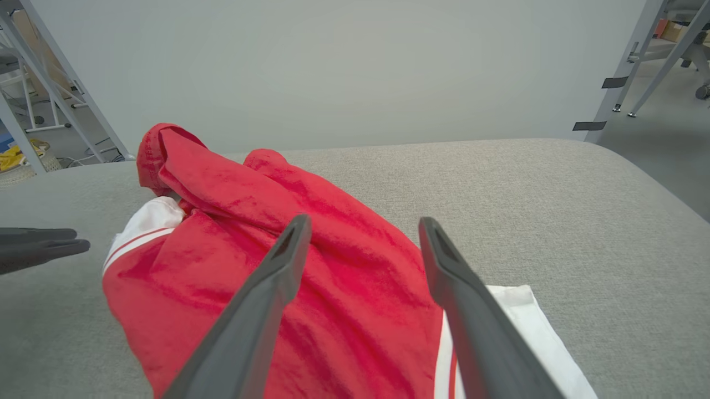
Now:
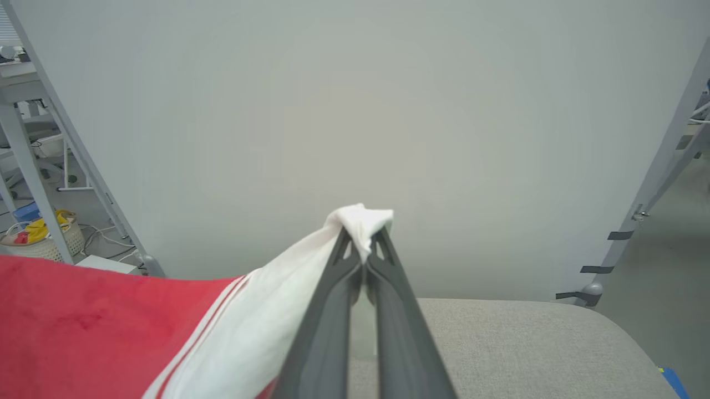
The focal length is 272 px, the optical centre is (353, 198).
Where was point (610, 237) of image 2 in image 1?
[604, 85]
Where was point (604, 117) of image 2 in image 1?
out of view
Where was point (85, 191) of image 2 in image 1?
[55, 129]
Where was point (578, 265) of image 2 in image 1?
[571, 121]
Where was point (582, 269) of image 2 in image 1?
[574, 126]
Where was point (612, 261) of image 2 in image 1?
[604, 115]
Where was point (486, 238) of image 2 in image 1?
[481, 94]
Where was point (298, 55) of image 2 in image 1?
out of view
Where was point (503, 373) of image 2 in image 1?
[503, 171]
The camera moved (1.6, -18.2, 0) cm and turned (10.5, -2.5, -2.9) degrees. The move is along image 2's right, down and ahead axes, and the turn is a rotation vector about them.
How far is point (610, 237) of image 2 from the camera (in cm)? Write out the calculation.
Match in image 1: (604, 85)
Lens distortion: too large to triangulate
Depth by eye ≈ 53.4 cm
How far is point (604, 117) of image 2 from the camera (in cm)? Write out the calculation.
Match in image 1: out of view, so can't triangulate
Depth by eye ≈ 42.7 cm
